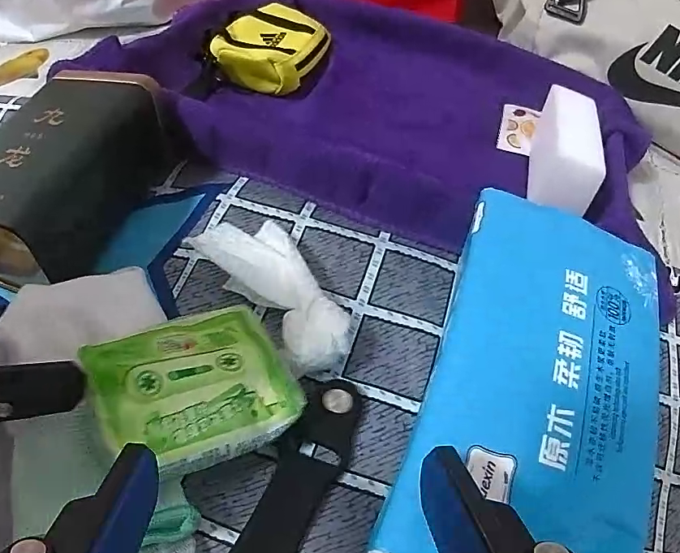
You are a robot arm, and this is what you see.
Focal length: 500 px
As the crow flies, the surface at column 272, row 6 to the surface at column 173, row 87 is 11 cm.
Depth-wise, of the surface at column 272, row 6 and the surface at column 654, row 252, the nearer is the surface at column 654, row 252.
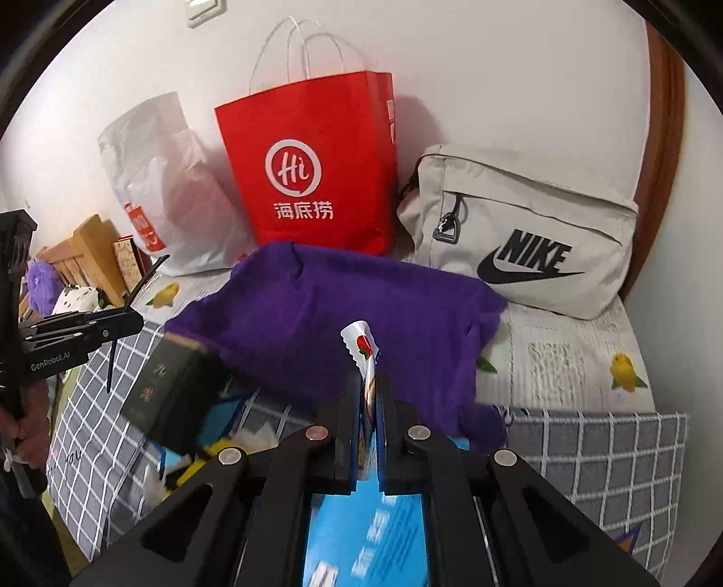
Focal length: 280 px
As the crow flies, the surface at column 313, row 337 to the surface at column 540, row 376 is 27 cm.
Depth-wise, of the surface at column 424, row 271 and the surface at column 456, row 412, the nearer is the surface at column 456, row 412.
